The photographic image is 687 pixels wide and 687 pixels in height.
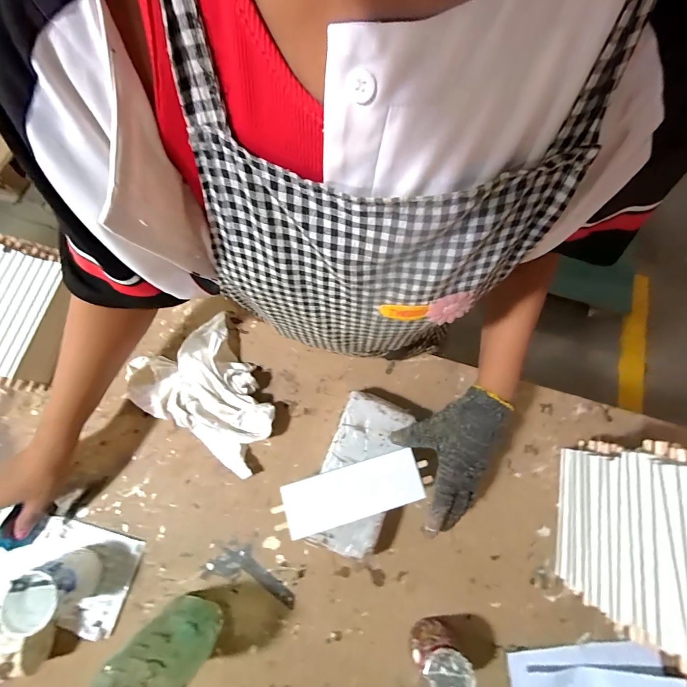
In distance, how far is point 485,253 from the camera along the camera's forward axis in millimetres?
241

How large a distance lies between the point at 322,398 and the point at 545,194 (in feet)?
1.31

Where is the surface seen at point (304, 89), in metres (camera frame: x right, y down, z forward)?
(-0.018, -0.121, 0.160)

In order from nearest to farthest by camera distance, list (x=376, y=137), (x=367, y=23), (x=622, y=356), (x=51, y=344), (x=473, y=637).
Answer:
1. (x=367, y=23)
2. (x=376, y=137)
3. (x=473, y=637)
4. (x=51, y=344)
5. (x=622, y=356)

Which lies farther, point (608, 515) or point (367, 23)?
point (608, 515)

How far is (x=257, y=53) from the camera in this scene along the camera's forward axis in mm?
154

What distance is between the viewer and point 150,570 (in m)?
0.48

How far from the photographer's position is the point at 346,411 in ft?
1.55

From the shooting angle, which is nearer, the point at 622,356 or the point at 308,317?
the point at 308,317

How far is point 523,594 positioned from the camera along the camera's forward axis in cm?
47.8

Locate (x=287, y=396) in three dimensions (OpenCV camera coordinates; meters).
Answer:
(-0.088, 0.083, 0.533)

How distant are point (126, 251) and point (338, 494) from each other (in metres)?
0.36

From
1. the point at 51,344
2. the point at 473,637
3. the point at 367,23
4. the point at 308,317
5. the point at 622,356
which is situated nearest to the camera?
the point at 367,23

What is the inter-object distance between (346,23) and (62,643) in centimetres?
73.7

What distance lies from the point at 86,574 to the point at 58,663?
0.359 feet

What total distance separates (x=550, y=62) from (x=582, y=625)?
653mm

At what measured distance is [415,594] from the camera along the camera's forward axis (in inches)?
18.64

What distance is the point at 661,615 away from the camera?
33.5cm

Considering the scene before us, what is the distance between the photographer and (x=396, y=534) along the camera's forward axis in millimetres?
494

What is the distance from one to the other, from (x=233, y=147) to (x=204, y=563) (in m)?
0.53

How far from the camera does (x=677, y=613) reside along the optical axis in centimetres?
32.2

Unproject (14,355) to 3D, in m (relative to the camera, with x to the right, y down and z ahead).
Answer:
(-0.470, 0.016, 0.482)

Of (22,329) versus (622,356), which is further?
(622,356)
